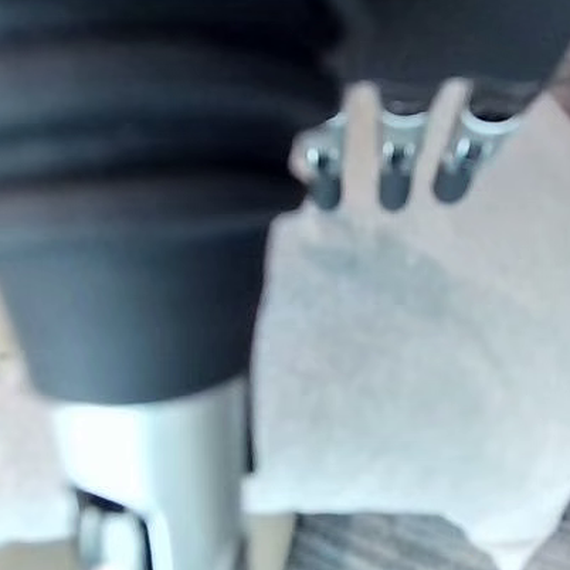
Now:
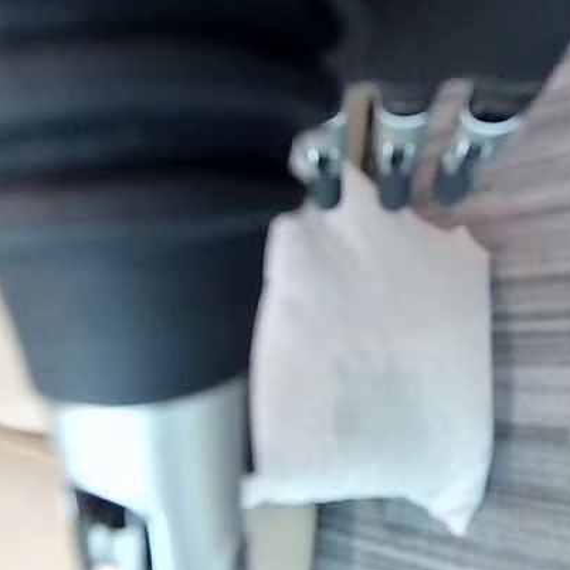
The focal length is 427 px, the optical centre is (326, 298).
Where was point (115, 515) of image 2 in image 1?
on the gripper
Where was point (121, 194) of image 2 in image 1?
on the gripper
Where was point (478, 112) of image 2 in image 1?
on the gripper
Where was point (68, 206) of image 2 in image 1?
on the gripper
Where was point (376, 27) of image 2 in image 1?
on the gripper
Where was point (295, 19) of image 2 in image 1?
on the gripper
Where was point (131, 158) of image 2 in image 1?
on the gripper
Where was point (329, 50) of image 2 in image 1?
on the gripper
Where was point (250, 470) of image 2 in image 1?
on the gripper
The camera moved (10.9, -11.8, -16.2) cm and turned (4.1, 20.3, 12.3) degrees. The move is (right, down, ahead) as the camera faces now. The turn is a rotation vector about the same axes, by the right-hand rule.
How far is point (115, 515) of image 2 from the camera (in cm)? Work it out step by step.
Match in image 1: it moves with the camera, so can't triangulate
Depth by eye ≈ 6.2 cm
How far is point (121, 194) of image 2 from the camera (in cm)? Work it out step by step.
Match in image 1: it moves with the camera, so can't triangulate
Depth by eye ≈ 4.5 cm
